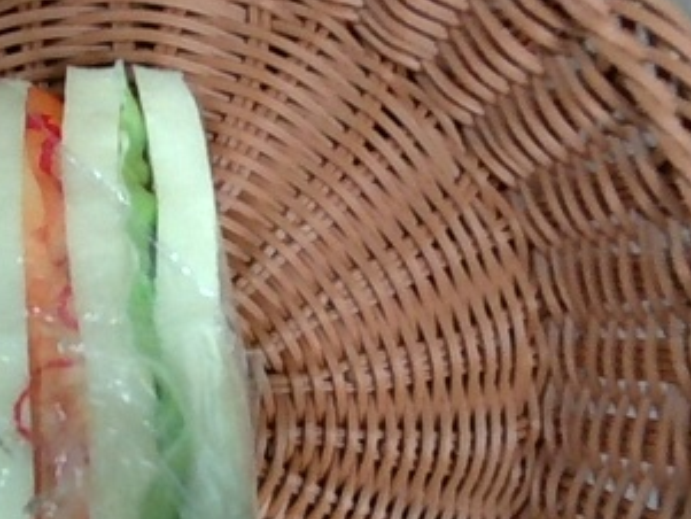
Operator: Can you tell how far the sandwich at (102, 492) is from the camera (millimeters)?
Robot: 137
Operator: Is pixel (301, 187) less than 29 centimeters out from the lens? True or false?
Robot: true
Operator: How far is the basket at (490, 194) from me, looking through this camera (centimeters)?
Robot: 22.8
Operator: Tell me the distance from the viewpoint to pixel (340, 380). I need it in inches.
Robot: 9.1
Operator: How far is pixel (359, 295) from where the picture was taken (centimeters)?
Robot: 22.7
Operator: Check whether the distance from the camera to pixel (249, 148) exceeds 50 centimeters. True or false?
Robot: false
